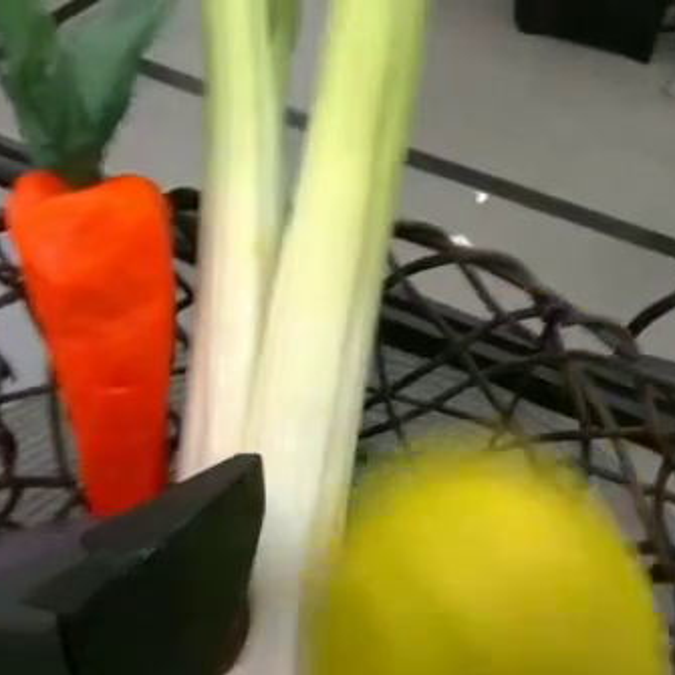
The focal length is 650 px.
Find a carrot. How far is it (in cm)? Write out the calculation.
Pixel: (89, 222)
Edges: (20, 258), (169, 256)
Span in the image = √((169 − 20)² + (258 − 256)²) = 149 px
Physical span ≈ 3.3 cm
Depth = focal length × physical span ÷ span in the image = 650 × 3.3 ÷ 149 = 14.4 cm
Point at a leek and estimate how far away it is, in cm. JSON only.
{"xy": [291, 299], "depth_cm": 15.4}
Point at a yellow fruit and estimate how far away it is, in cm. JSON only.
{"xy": [488, 625], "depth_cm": 13.6}
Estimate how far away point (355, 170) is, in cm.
15.1
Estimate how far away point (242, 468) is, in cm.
9.7
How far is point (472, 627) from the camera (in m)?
0.136
